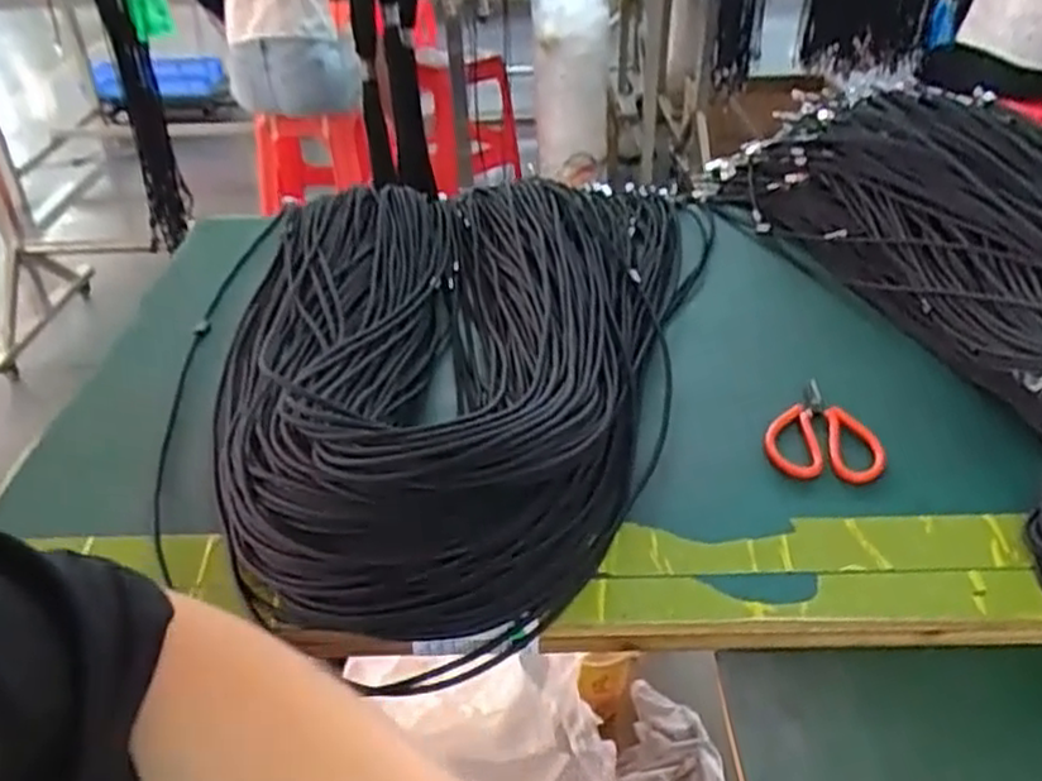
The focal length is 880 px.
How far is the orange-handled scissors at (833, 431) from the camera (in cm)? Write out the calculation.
Edge pixels: (784, 410), (868, 484)
Actual size parallel to the image plane ≈ 7.9 cm
Size in the image = √((868 - 784)² + (484 - 410)²) = 112 px
Distance = focal length · actual size / size in the image = 880 · 7.9 / 112 = 62.1 cm
